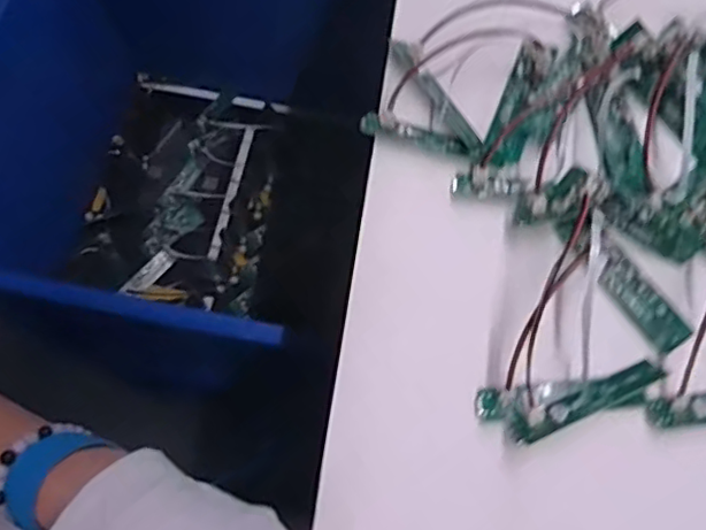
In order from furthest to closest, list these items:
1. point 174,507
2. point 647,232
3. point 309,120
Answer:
point 309,120, point 647,232, point 174,507

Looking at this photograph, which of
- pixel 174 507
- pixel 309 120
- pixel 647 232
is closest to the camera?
pixel 174 507

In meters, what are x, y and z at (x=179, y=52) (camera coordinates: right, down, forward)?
(-0.237, -0.292, 0.920)

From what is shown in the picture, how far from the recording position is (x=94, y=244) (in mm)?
834

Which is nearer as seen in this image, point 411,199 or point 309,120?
point 411,199

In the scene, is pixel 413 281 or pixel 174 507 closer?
pixel 174 507

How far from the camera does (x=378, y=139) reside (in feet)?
1.25

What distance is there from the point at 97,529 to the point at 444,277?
0.705 ft

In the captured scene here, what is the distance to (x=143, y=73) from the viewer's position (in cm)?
92.1

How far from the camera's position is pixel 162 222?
856 millimetres

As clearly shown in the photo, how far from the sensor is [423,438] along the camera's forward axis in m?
0.36

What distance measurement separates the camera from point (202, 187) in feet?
2.86

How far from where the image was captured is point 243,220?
856 millimetres

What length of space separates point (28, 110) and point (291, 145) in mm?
348

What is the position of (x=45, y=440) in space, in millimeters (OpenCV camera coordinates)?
(-130, 74, 281)

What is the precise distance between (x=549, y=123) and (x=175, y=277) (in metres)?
0.57

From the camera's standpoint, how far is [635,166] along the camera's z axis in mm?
372

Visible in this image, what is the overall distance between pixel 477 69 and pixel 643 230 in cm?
13.3

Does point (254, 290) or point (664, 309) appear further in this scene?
point (254, 290)

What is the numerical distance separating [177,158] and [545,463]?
687 millimetres

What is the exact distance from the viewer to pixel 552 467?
0.33 meters

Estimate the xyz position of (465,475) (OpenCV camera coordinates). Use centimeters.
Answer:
(5.9, 11.0, 34.3)

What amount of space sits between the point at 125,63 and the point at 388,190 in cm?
66.1
